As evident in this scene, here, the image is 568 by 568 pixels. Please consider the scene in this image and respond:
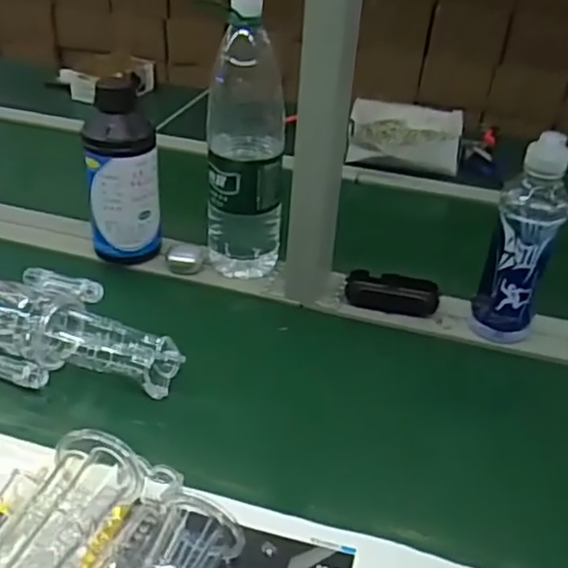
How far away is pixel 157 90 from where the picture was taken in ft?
4.828

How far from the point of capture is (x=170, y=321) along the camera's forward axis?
0.897m

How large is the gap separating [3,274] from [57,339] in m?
0.226

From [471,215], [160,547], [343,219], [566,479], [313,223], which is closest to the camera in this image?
[160,547]

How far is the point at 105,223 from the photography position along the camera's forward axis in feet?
2.677

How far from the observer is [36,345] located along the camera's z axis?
2.157 feet

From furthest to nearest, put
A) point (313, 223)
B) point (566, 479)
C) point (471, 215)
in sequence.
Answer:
point (471, 215) > point (566, 479) > point (313, 223)

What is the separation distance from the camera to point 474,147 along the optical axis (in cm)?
125.4

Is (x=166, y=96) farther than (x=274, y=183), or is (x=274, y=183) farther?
(x=166, y=96)

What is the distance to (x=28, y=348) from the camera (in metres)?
0.659

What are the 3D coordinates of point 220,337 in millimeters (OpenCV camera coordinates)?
(-86, 72, 890)

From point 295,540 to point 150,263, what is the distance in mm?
445

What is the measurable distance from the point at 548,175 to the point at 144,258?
1.607 feet

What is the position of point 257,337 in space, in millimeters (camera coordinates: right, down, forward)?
(-35, 70, 870)

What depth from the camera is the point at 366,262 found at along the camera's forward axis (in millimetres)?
1331

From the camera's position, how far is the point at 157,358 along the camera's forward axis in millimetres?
653

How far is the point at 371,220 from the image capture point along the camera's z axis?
4.209 feet

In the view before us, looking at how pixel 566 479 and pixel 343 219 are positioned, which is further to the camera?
pixel 343 219

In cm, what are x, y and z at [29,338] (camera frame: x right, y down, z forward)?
(-25.4, 5.5, 65.9)

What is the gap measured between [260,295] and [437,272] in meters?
0.493

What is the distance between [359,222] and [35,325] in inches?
30.45

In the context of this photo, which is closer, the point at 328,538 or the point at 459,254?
the point at 328,538

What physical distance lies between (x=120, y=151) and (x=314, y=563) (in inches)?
19.65
